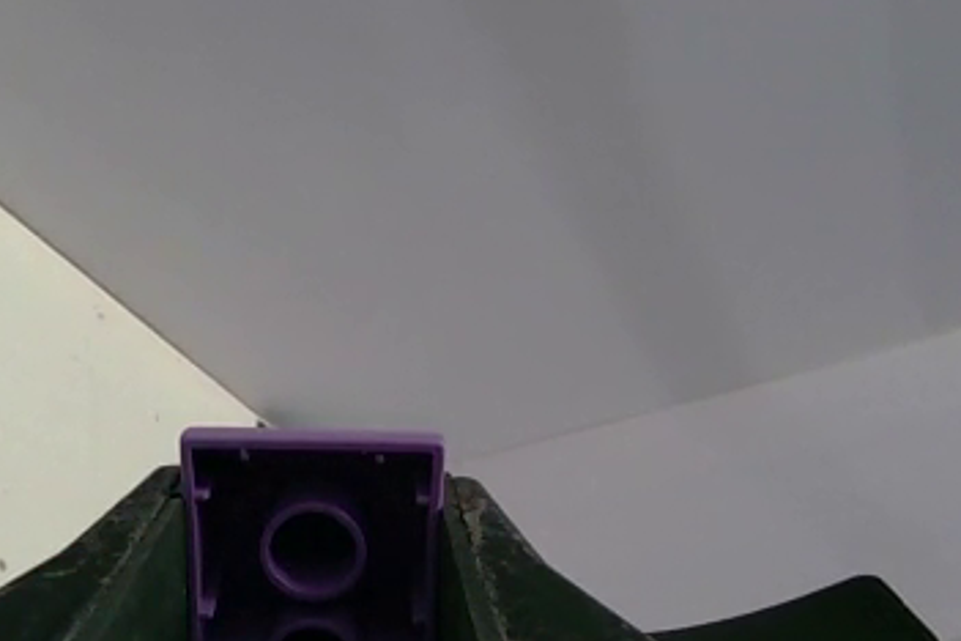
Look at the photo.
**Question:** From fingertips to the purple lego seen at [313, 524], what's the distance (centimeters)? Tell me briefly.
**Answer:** 1.3 centimeters away.

